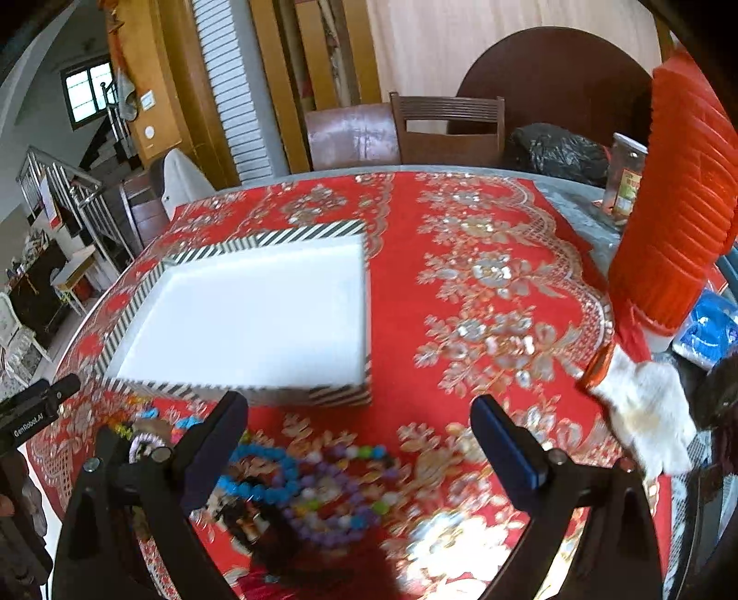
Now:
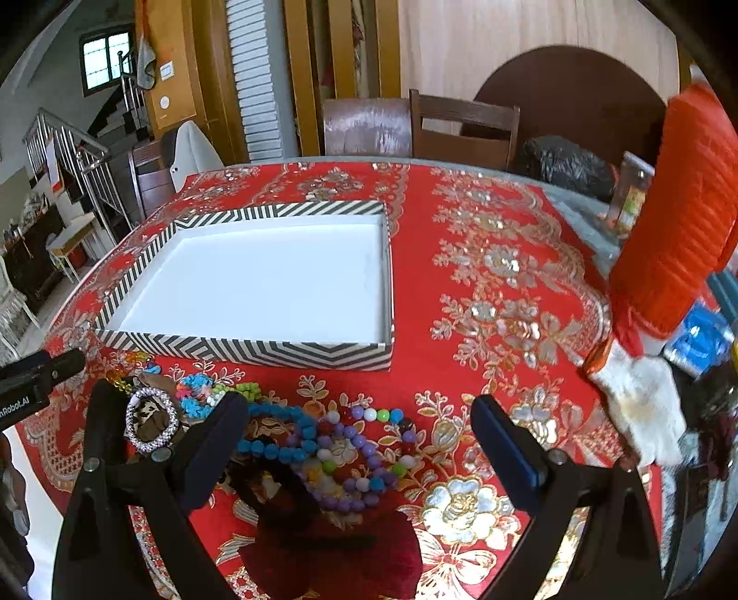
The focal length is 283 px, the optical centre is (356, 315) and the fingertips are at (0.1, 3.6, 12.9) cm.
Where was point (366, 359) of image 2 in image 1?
[344, 398]
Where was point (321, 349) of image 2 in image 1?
[300, 391]
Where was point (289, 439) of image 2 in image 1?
[276, 478]
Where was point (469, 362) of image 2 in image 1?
[456, 389]
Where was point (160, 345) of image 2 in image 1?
[154, 391]
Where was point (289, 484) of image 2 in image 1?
[276, 522]
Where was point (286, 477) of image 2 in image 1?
[273, 516]
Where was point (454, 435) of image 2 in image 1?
[439, 469]
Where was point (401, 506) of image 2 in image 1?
[385, 541]
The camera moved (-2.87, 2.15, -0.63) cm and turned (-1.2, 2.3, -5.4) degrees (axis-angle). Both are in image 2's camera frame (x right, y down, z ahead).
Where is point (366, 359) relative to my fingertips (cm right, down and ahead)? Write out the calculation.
In image 1: (344, 398)
Lens distortion: small
Without the rotation = (344, 398) rotated by (1.2, -2.3, 5.4) degrees = (325, 390)
Parallax in x = 325 - 366 = -41 px
Pixels from centre = 325 - 356 = -31 px
Depth = (focal length × move right - pixels from centre × move ahead) / parallax = (283 × (-2.87) - (-31) × (-0.63)) / (-41) = (-812.21 - 19.53) / (-41) = -831.74 / (-41) = 20.3 cm
Right of the camera = (x - centre x) × depth / focal length = (366 - 356) × 20.3 / 283 = 0.7 cm
Down from the camera = (y - centre y) × depth / focal length = (359 - 315) × 20.3 / 283 = 3.2 cm
From the fingertips = (right, down, depth) - fingertips = (0.7, 3.2, 20.3) - (0.1, 3.6, 12.9) = (0.6, -0.4, 7.4) cm
Between the fingers? no
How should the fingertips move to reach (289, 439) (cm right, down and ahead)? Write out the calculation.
In image 1: (276, 478)
Lens distortion: too large to triangulate
Depth by eye ≈ 17.5 cm
Right of the camera ≈ -4.5 cm
Down from the camera ≈ 8.4 cm
From the fingertips = (right, down, depth) - fingertips = (-4.5, 8.4, 17.5) - (0.1, 3.6, 12.9) = (-4.6, 4.8, 4.6) cm
Between the fingers? no
